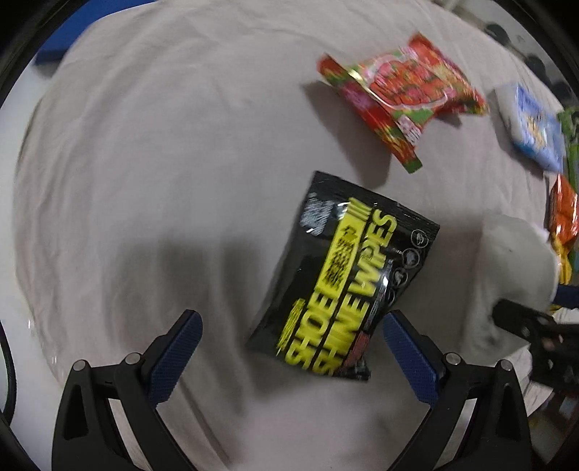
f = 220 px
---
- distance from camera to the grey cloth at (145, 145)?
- 11.8 centimetres
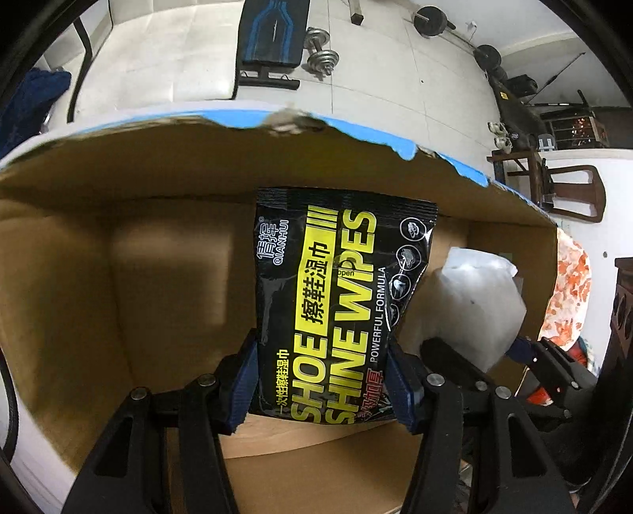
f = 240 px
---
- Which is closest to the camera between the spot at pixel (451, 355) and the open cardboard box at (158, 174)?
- the open cardboard box at (158, 174)
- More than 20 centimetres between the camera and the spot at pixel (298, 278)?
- nope
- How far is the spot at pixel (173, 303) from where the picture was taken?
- 14.1 centimetres
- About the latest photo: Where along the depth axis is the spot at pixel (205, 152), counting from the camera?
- 6.1 centimetres
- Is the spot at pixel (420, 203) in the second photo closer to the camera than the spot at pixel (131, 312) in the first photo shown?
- yep
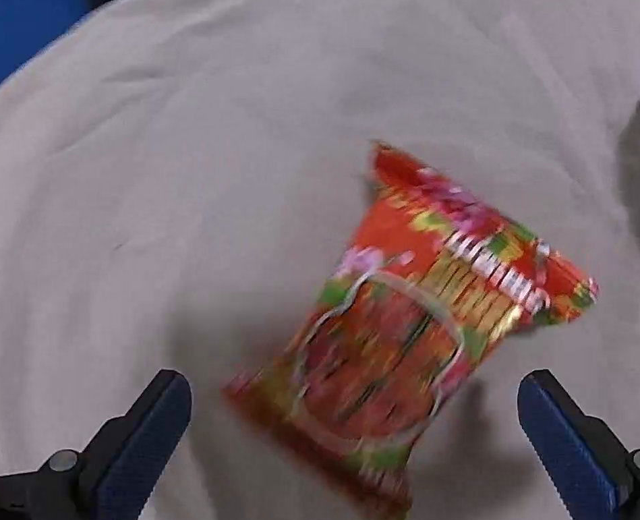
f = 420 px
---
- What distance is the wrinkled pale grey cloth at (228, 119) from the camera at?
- 15.0 centimetres
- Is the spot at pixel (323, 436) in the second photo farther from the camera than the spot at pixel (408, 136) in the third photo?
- yep
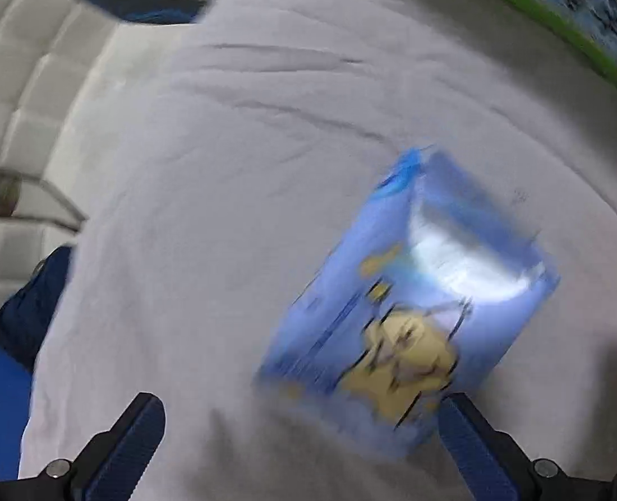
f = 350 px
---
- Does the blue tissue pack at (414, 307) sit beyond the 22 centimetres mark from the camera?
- nope
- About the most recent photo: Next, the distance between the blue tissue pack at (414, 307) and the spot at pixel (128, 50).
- 74.8 centimetres
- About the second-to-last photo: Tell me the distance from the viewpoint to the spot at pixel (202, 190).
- 15.5 centimetres
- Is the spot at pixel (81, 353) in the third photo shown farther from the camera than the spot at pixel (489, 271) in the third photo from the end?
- yep
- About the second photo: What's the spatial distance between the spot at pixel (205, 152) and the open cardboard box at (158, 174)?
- 3.5 centimetres
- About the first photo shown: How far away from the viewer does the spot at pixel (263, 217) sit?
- 12.3 centimetres
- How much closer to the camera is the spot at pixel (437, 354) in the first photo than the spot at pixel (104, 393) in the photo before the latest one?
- 11.0 centimetres
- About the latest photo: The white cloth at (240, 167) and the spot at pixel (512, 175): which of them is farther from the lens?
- the white cloth at (240, 167)
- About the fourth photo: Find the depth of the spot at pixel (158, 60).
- 53.1 centimetres
